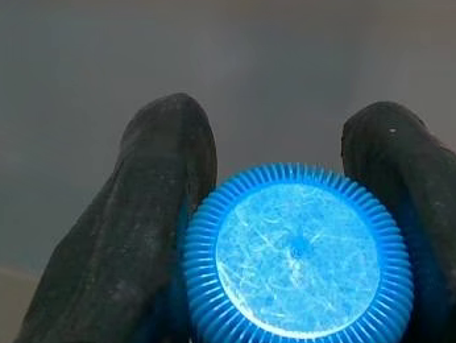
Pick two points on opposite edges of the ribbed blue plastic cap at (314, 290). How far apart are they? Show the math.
Actual span ≈ 2.8 cm
Endpoints: (187, 290), (411, 290)
Apparent span = 411 - 187 = 224 px
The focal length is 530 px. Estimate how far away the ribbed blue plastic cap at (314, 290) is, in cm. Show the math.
Distance = focal length · actual span / apparent span = 530 · 2.8 / 224 = 6.6 cm
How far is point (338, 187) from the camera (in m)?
0.075
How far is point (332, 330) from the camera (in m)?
0.063
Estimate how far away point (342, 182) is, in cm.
7.6
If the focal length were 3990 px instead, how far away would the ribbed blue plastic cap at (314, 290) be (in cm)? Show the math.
Distance = focal length · actual span / apparent span = 3990 · 2.8 / 224 = 49.9 cm
